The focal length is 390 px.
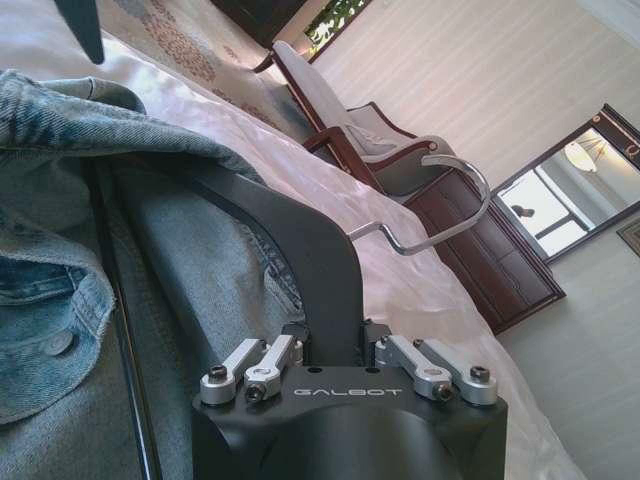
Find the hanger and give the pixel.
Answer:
(301,251)

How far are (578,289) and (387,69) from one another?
256.2cm

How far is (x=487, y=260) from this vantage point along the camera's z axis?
8.828ft

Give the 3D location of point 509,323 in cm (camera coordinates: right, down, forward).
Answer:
(128.9, 54.1, 257.7)

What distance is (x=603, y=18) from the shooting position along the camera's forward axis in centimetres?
290.0

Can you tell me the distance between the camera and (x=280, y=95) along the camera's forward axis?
3.870 m

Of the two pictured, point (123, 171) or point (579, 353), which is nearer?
point (123, 171)

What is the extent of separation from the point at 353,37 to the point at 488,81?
1519mm

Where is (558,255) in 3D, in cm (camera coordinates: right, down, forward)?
(178.9, 9.9, 285.0)

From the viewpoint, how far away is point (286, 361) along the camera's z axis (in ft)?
0.481

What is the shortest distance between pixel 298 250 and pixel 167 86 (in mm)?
447

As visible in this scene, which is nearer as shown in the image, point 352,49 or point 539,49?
point 539,49

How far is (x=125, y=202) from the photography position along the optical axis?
0.273 metres

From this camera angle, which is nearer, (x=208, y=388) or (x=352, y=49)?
(x=208, y=388)

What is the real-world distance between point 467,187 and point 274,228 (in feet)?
9.376

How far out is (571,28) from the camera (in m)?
3.005

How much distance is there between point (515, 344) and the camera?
2.985 meters

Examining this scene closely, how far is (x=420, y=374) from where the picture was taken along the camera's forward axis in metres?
0.118
